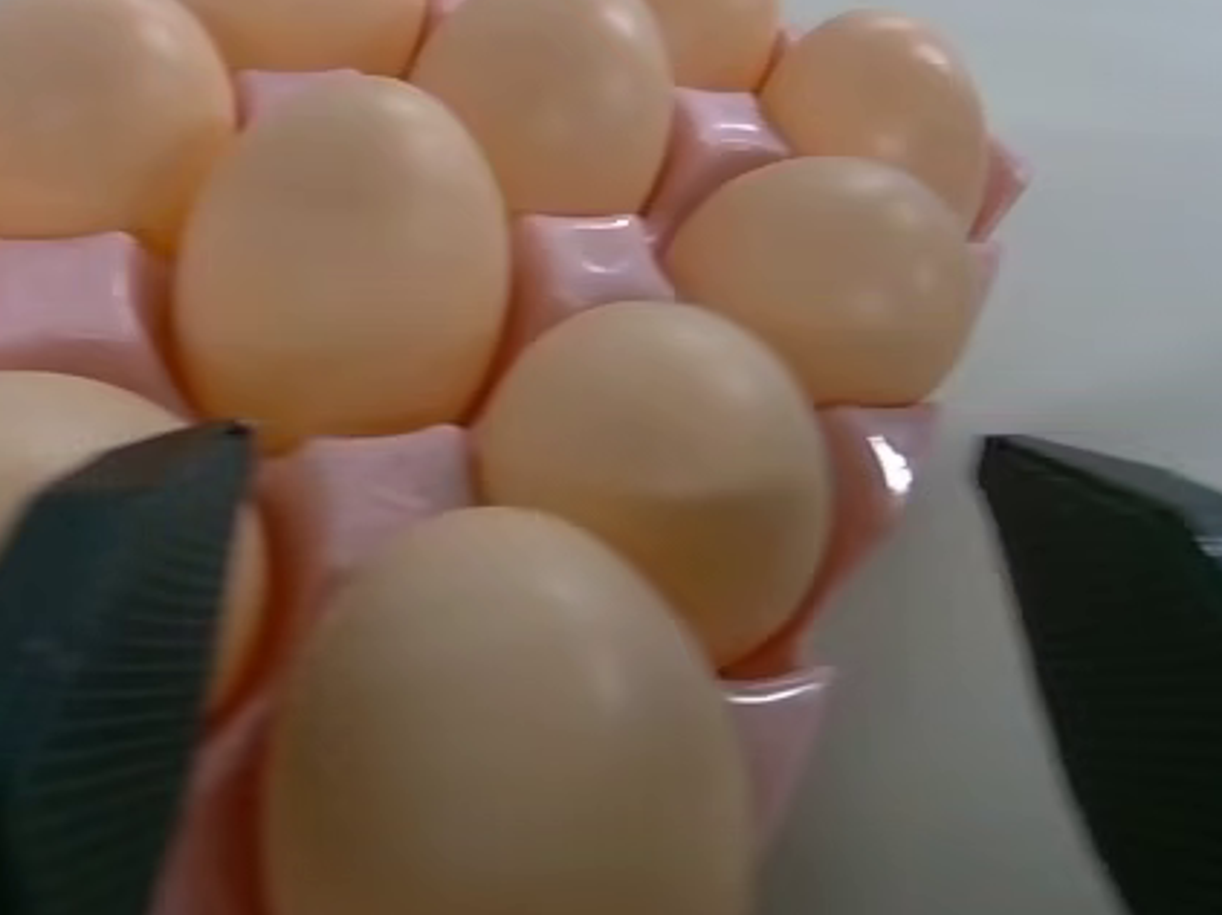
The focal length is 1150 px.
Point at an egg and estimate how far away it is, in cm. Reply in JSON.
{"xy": [508, 809], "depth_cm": 8.0}
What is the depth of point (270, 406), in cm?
12.6
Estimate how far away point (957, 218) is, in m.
0.175
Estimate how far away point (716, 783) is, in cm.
9.0
